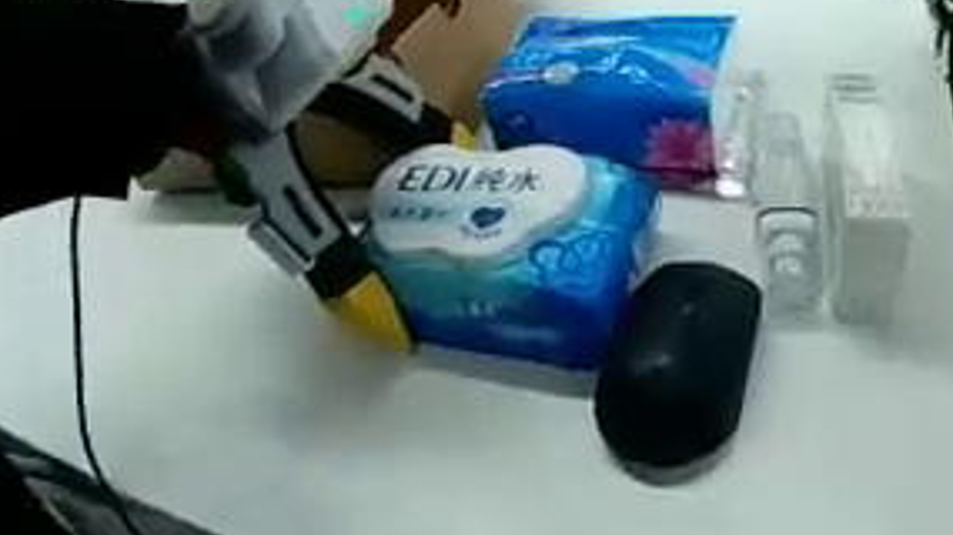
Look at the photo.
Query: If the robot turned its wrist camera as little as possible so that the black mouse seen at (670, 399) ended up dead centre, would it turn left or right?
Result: right
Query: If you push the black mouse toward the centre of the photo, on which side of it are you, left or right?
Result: right
